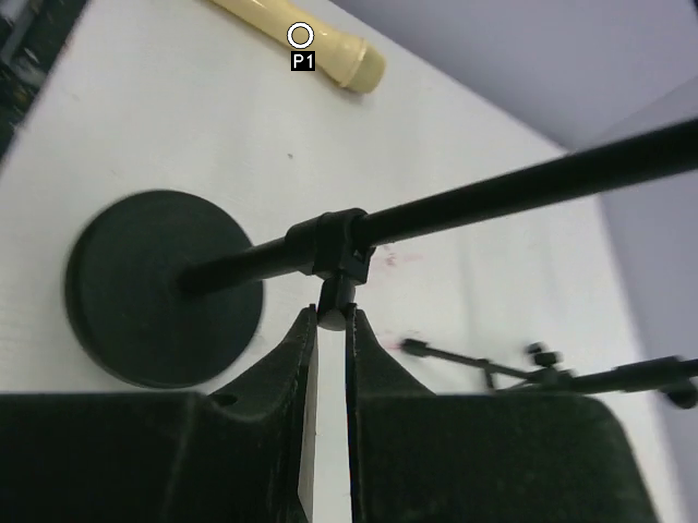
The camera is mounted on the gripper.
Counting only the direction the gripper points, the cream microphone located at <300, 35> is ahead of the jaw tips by 0.34 m.
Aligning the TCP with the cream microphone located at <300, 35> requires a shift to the left.
